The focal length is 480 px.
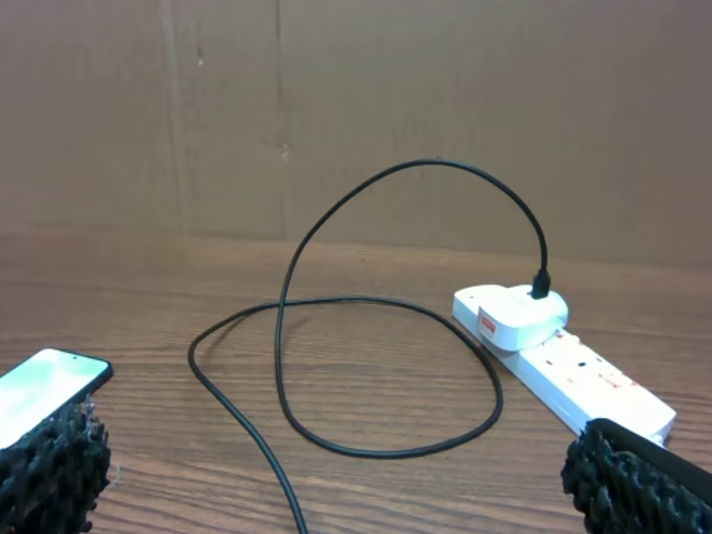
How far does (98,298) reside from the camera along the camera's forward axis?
0.501m

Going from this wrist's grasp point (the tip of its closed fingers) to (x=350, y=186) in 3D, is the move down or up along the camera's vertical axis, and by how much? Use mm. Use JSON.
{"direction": "up", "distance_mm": 137}

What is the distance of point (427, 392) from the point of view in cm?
38.1

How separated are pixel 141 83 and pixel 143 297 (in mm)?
278

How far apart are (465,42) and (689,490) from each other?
0.547 m

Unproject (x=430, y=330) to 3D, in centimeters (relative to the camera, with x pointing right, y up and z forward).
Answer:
(7.1, -6.0, 46.0)

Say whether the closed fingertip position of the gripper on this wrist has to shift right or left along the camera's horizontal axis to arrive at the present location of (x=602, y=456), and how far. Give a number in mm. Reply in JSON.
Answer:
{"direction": "right", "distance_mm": 47}

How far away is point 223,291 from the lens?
0.519m

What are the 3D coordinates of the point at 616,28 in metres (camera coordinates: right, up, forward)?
(0.275, 0.252, 0.507)

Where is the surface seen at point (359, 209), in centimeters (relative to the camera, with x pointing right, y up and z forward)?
(0.5, 7.4, 62.4)

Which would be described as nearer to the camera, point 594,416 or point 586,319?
point 594,416

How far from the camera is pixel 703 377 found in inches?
15.77

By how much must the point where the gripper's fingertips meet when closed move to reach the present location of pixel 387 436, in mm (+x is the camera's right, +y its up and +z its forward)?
(24, -85, 244)

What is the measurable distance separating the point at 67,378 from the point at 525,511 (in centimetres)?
34.3

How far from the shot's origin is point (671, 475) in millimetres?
71

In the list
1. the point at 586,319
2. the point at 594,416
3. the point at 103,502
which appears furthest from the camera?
the point at 586,319

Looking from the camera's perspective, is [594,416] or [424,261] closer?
[594,416]

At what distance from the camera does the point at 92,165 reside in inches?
25.37

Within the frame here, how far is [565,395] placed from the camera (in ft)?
1.135

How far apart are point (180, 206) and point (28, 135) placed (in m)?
0.225

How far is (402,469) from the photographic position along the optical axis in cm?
31.3

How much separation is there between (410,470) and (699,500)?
267 millimetres

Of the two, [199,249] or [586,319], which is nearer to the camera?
[586,319]

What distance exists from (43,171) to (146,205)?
0.500ft

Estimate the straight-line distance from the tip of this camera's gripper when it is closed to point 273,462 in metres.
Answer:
0.211

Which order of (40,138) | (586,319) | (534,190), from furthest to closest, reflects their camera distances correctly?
(40,138), (534,190), (586,319)

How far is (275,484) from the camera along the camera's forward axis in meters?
0.301
